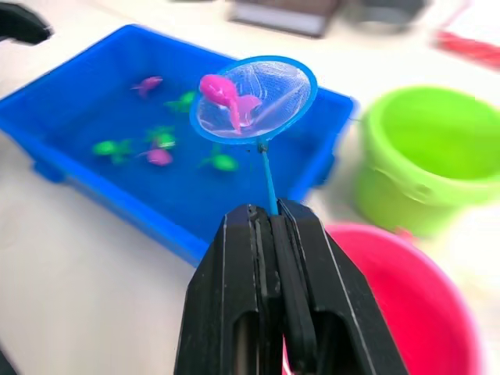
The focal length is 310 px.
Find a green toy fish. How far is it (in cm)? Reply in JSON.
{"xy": [117, 150], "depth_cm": 32.8}
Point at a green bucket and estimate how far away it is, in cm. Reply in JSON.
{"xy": [400, 193], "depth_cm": 22.4}
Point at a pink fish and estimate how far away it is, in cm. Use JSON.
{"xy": [217, 89], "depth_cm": 19.2}
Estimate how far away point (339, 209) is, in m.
0.288
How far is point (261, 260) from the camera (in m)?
0.065
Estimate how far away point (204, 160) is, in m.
0.313
